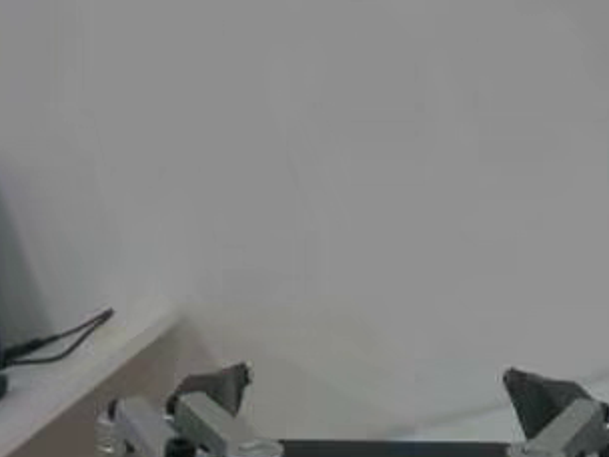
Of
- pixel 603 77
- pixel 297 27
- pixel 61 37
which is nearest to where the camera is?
pixel 603 77

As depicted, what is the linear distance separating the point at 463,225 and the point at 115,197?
1.274 feet

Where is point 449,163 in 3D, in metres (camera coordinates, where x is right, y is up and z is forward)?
(0.151, 0.067, 0.671)

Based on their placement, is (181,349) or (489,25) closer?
(489,25)

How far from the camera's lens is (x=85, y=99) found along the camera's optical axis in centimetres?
75.2

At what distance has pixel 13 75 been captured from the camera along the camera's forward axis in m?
0.77

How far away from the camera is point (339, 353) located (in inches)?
28.53

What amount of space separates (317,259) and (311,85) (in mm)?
185

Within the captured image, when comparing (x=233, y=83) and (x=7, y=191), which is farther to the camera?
(x=7, y=191)

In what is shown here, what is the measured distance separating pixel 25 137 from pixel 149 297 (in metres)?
0.23

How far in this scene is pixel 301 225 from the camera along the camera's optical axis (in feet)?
2.35

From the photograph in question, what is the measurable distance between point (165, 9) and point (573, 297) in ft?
1.74

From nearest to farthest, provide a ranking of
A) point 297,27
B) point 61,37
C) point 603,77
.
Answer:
point 603,77
point 297,27
point 61,37

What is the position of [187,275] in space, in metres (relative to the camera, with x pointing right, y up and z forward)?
(-0.130, -0.052, 0.752)

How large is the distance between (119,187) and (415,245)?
1.107ft

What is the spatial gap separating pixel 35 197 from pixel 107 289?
0.14m

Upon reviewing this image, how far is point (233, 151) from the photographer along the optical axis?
0.72 meters

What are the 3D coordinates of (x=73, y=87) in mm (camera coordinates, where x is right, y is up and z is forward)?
(-257, 158, 753)

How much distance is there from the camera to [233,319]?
74.7 centimetres

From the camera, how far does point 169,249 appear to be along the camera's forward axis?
753mm

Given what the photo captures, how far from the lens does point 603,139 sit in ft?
2.08

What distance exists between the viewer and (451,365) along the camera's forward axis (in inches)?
27.49

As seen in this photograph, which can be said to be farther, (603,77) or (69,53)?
(69,53)
